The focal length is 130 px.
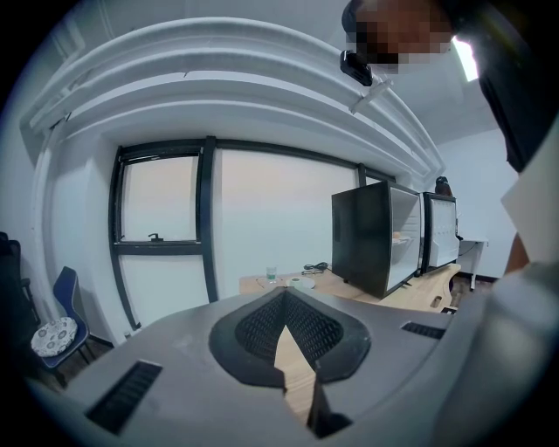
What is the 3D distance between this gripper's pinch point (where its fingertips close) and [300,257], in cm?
112.5

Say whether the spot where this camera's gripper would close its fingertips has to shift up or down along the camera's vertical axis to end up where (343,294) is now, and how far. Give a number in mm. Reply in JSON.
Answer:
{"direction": "down", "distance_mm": 270}

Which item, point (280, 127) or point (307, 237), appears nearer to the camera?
point (280, 127)

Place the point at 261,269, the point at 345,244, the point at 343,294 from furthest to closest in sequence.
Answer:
the point at 261,269, the point at 345,244, the point at 343,294

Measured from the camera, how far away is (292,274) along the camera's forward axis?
77.6 cm

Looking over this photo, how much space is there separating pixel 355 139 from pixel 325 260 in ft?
4.161

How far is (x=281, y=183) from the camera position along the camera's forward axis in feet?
3.770

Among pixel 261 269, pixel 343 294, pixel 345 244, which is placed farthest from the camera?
pixel 261 269

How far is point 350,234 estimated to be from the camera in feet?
1.955

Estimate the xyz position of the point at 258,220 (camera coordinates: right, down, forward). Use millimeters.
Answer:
(-186, -20, 1081)

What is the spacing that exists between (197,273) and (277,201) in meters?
0.882

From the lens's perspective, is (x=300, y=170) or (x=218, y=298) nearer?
(x=218, y=298)

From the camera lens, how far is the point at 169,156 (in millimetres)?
808

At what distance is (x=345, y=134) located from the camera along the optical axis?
1.035 m

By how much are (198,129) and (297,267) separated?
141.7 cm

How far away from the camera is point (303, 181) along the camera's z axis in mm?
1218

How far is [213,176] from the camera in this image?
971 millimetres

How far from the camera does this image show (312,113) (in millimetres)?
916

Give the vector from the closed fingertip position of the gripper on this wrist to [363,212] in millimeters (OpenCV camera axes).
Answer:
(351, -98, 411)

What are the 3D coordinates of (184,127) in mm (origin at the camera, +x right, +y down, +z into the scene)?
(-707, -703, 710)

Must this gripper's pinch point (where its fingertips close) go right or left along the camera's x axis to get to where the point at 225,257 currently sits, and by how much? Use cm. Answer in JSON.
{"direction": "left", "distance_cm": 45.6}

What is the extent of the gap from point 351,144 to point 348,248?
1036 mm

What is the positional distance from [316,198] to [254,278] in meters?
0.919

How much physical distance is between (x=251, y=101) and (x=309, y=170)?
2.585 feet

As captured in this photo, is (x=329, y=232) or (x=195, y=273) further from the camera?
(x=329, y=232)

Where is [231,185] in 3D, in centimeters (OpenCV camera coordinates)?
(-40.4, -30.6, 102.0)

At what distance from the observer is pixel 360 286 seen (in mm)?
530
